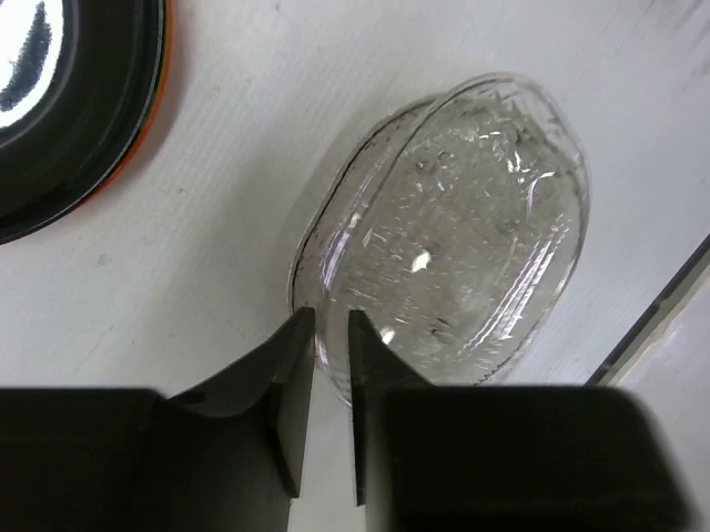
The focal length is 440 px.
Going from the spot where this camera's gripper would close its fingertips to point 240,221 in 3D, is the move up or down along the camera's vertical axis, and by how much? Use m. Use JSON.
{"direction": "up", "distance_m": 0.037}

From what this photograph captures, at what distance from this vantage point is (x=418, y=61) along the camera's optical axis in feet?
0.58

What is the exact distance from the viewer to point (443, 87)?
0.610 feet

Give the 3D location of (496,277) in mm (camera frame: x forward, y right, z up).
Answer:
(222, 76, -4)

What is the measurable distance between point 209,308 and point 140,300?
2.8 centimetres

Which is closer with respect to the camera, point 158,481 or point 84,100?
point 158,481

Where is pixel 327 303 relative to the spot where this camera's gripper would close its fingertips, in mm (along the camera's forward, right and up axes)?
(48, -3, 2)

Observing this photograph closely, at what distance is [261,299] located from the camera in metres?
0.20

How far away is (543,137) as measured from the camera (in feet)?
0.66

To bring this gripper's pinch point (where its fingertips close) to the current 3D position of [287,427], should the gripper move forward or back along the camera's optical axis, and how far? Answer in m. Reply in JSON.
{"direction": "back", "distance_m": 0.060}

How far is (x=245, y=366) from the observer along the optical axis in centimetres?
9.3

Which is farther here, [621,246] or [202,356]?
[621,246]

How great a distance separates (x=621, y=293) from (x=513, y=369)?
0.291 feet

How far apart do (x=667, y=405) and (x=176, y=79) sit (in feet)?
1.34

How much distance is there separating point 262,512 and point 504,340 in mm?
193

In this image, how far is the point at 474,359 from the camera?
238mm

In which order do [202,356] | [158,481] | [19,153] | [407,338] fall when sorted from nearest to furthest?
[158,481]
[19,153]
[202,356]
[407,338]

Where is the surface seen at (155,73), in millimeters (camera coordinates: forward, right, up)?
(129, -57, 59)

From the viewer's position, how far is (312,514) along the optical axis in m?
0.27

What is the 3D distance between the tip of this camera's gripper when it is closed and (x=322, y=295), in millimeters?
47

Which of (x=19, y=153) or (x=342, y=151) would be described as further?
(x=342, y=151)

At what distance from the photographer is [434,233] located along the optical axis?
201 millimetres

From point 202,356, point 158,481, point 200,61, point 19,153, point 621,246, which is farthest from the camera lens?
point 621,246

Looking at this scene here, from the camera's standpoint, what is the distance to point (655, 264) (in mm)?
279

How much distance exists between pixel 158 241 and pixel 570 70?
20.1 centimetres

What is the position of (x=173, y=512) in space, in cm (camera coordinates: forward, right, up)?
(4.3, -1.7, -2.4)
